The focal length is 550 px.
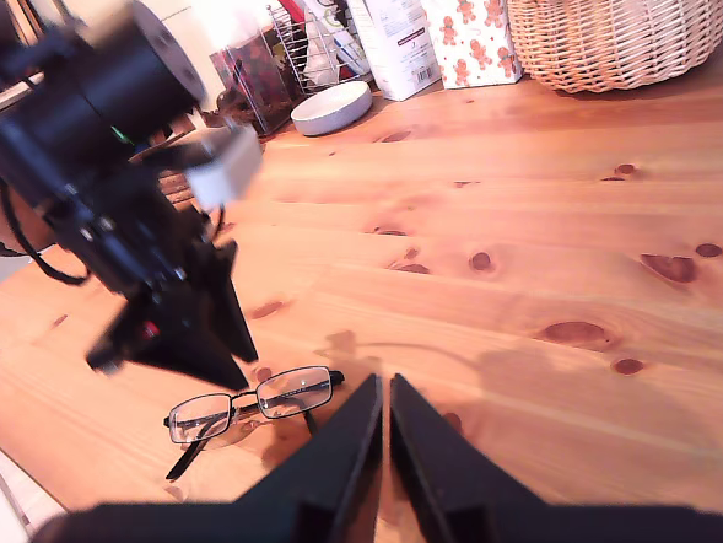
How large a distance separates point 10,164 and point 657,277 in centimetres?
36.9

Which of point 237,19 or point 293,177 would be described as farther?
point 237,19

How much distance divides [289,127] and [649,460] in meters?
0.797

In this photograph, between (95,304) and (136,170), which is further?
(95,304)

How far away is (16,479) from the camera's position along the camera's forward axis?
425mm

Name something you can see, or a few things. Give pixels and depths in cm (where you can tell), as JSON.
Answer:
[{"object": "shallow pale bowl", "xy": [333, 106], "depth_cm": 87.7}, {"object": "wire rack", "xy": [297, 44]}]

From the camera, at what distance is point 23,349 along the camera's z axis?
61.3 cm

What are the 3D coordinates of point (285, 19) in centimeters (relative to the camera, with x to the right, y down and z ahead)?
(-12.2, -40.6, 90.5)

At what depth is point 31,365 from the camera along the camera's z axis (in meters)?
0.572

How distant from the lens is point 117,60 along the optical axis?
260mm

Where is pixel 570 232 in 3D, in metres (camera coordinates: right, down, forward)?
(0.160, -0.030, 0.422)

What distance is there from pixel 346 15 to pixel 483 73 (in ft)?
0.828

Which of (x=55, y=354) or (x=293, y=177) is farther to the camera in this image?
(x=293, y=177)

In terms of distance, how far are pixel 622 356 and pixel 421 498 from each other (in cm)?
26.4

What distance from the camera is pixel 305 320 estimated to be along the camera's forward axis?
459mm

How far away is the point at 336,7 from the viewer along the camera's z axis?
0.847 meters

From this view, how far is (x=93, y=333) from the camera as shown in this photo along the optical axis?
58.3 centimetres

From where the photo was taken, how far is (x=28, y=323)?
0.662 m
